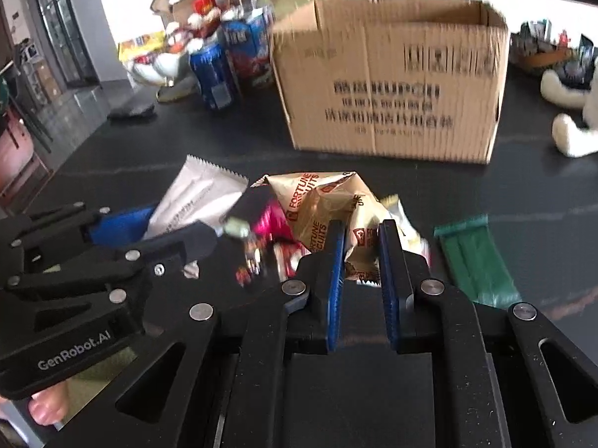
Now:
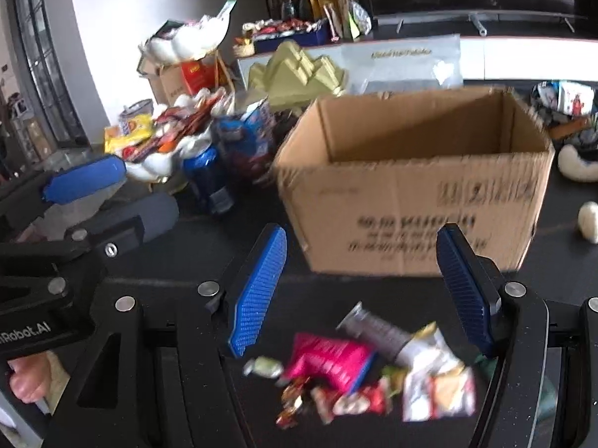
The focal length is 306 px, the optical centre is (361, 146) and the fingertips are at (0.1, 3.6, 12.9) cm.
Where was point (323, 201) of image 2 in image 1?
[305, 65]
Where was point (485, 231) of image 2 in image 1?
[449, 107]
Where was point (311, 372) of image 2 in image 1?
[273, 227]
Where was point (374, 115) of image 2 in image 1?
[364, 12]
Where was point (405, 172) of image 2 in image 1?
[373, 32]
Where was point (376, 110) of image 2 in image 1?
[366, 9]
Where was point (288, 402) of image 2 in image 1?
[249, 257]
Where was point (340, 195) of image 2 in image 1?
[320, 58]
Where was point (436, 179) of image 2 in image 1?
[400, 42]
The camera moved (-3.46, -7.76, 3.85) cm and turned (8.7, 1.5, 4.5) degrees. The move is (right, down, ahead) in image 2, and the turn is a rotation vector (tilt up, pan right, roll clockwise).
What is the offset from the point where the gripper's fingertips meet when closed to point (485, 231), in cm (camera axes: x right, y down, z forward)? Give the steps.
Same point in image 1: (449, 107)
Lens distortion: too large to triangulate
Depth ≈ 25.0 cm
Right of the camera ≈ 11.0 cm
Down from the camera ≈ 7.6 cm
From the fingertips = (right, down, depth) - fingertips = (11.0, 7.6, 25.0) - (0.1, 3.6, 12.9) = (10.9, 4.0, 12.1) cm
Between the fingers? no
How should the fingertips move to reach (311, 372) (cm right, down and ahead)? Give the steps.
Same point in image 1: (273, 227)
Lens distortion: too large to triangulate
Depth ≈ 21.0 cm
Right of the camera ≈ -4.4 cm
Down from the camera ≈ 19.6 cm
From the fingertips = (right, down, depth) - fingertips = (-4.4, 19.6, 21.0) - (0.1, 3.6, 12.9) = (-4.5, 16.0, 8.1) cm
Between the fingers? no
